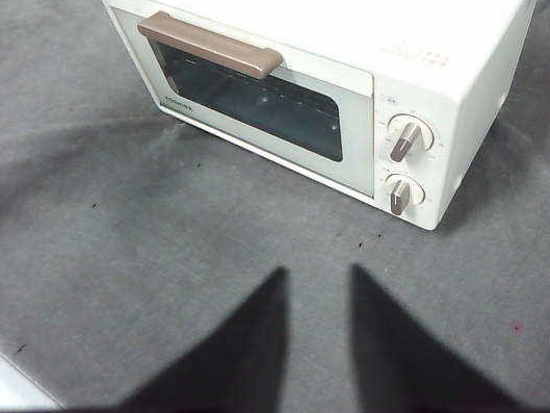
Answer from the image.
Question: Would you mind estimating how wide the handle seen at (254,60) is in cm? Answer in JSON.
Answer: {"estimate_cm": 2.4}

Question: How far into the scene is the handle seen at (254,60), counting from the camera in cm? Answer in JSON.
Answer: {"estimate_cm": 36.7}

